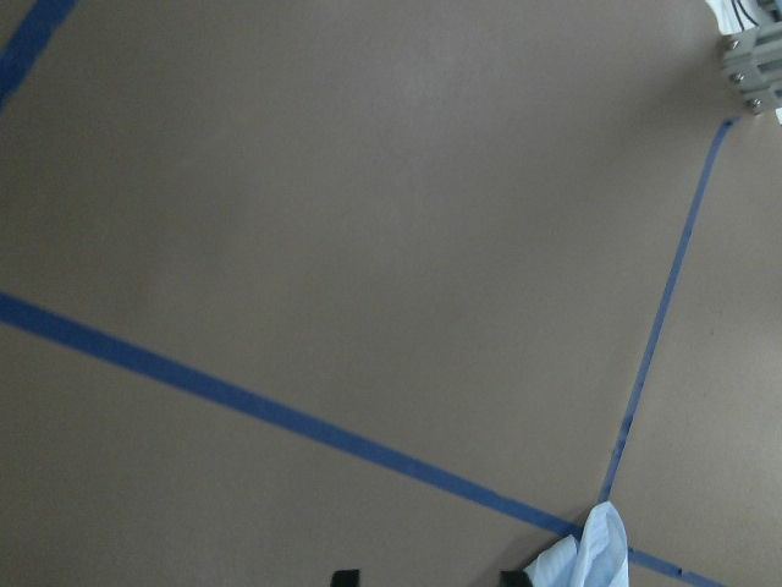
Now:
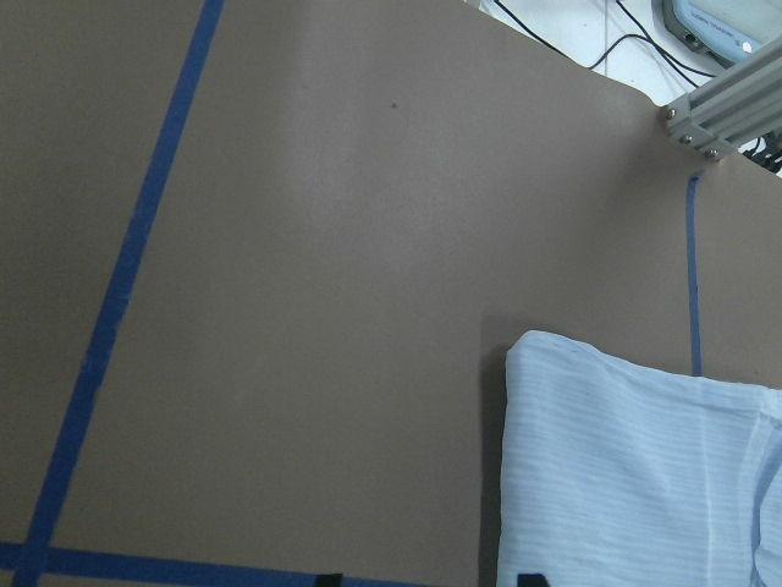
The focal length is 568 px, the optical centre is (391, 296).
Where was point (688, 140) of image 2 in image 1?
[739, 79]
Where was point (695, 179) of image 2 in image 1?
[729, 124]
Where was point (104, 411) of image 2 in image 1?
[14, 123]
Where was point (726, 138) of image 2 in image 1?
[776, 91]
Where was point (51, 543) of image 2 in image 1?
out of view
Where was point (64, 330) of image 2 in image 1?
out of view
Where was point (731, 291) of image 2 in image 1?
[719, 250]
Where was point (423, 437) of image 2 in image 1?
[376, 284]
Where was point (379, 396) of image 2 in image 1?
[342, 225]
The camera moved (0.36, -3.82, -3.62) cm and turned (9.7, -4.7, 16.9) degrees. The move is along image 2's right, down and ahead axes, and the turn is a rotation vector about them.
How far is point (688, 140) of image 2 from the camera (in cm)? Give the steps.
Same point in image 1: (739, 79)
Lens distortion: small
With the camera's turn undone = (739, 79) rotated by (-9.7, 4.7, -16.9) degrees = (716, 79)
Disparity in y = 79 - 140 = -61 px
Pixels from centre = 79 - 296 = -217 px
Depth = (focal length * move down - pixels from centre * move ahead) / disparity = (568 * (-3.82) - (-217) * (-3.62)) / (-61) = (-2169.76 - 785.54) / (-61) = -2955.3 / (-61) = 48.4 cm
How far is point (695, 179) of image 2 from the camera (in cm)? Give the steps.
Same point in image 1: (729, 124)
Lens distortion: small
With the camera's turn undone = (729, 124) rotated by (-9.7, 4.7, -16.9) degrees = (723, 122)
Disparity in y = 122 - 179 = -57 px
Pixels from centre = 122 - 296 = -174 px
Depth = (focal length * move down - pixels from centre * move ahead) / disparity = (568 * (-3.82) - (-174) * (-3.62)) / (-57) = (-2169.76 - 629.88) / (-57) = -2799.64 / (-57) = 49.1 cm
